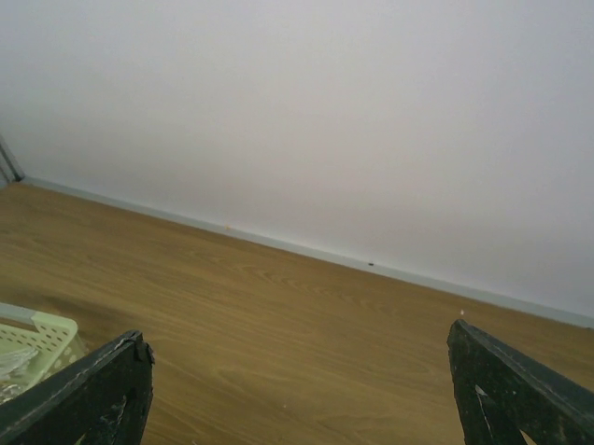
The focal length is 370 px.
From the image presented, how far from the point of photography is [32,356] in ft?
1.459

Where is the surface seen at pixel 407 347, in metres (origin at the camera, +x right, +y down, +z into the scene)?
(0.143, 0.162, 0.469)

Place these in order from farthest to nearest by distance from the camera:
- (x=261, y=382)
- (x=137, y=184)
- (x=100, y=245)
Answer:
(x=137, y=184) > (x=100, y=245) > (x=261, y=382)

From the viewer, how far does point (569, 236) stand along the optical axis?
0.457m

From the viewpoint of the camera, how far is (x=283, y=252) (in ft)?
2.004

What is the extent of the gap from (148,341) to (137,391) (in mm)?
437

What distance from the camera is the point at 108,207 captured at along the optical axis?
71.4 centimetres

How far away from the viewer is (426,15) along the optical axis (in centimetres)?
37.0

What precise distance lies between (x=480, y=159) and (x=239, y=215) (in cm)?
39.5

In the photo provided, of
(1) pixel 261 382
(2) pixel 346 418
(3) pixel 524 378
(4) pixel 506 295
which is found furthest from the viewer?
(4) pixel 506 295

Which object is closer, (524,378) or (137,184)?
(524,378)

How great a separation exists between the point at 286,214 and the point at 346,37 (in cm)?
29.0

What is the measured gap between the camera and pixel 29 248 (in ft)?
2.044

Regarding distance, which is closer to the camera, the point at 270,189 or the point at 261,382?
the point at 261,382

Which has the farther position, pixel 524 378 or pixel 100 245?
pixel 100 245

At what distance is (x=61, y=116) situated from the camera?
2.185 ft

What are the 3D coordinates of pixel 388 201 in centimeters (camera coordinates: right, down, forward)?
(13.0, -3.1, 52.4)

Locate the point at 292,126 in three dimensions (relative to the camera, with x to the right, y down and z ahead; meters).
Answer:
(-0.006, -0.133, 0.506)

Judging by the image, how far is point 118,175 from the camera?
71.1cm

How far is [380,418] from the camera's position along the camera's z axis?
401mm

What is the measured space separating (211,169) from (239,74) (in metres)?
0.178

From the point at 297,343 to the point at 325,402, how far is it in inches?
3.28

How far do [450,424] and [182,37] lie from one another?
22.55 inches
